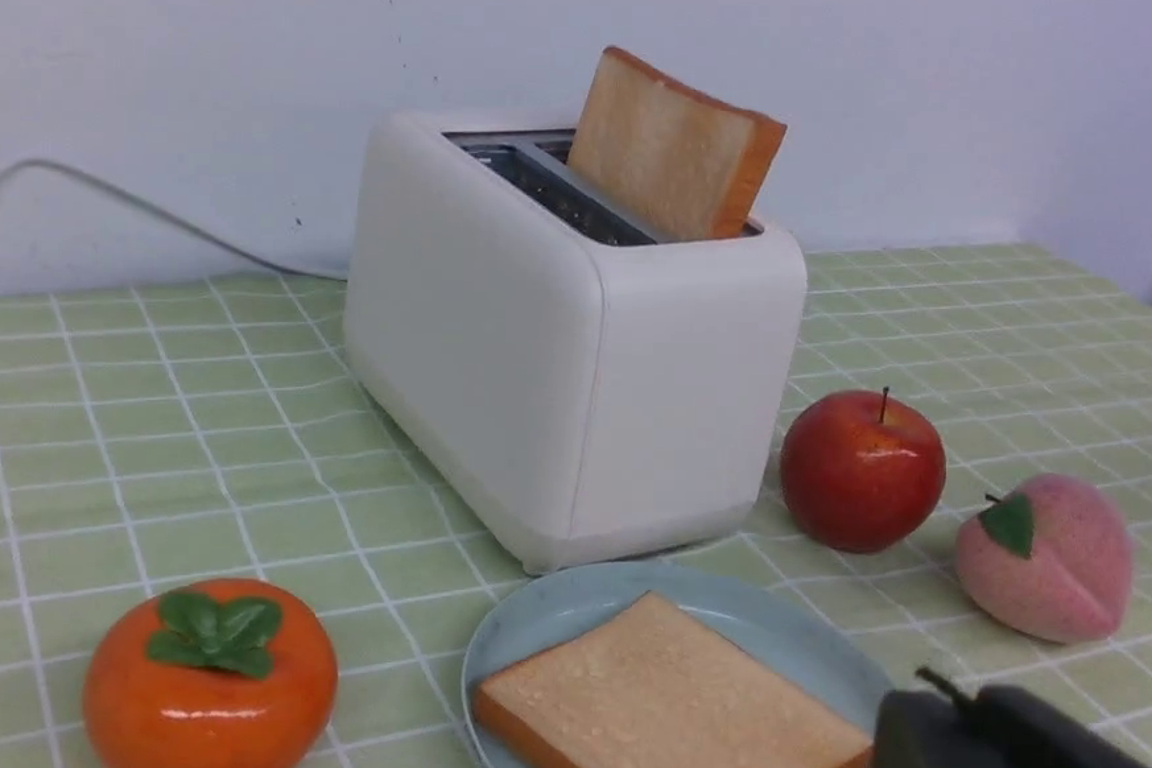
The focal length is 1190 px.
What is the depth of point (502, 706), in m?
0.458
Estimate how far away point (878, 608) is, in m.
0.587
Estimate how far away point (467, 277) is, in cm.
54.4
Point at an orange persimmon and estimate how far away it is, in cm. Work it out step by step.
Position in the image: (211, 674)
Edges: (85, 731), (336, 657)
Span in pixels = √((336 − 85)² + (731 − 657)²) = 262 px
Real span ≈ 8.8 cm
Depth = focal length × real span / span in pixels = 1190 × 8.8 / 262 = 40.0 cm
